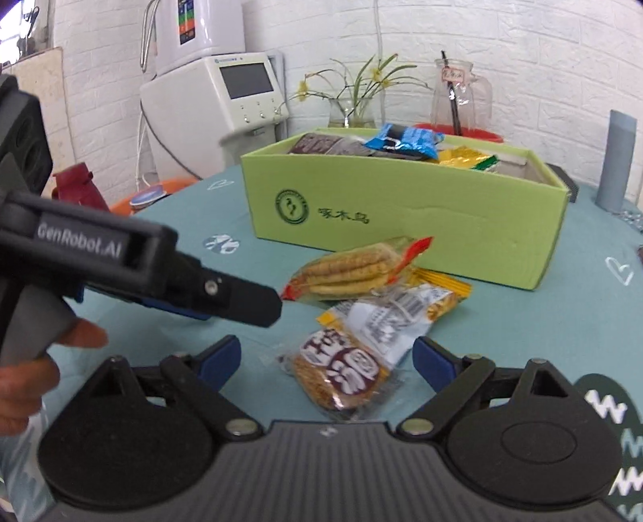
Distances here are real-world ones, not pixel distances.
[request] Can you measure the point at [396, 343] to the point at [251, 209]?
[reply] Roughly 205 millimetres
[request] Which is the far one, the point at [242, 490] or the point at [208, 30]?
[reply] The point at [208, 30]
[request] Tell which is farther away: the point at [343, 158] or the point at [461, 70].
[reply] The point at [461, 70]
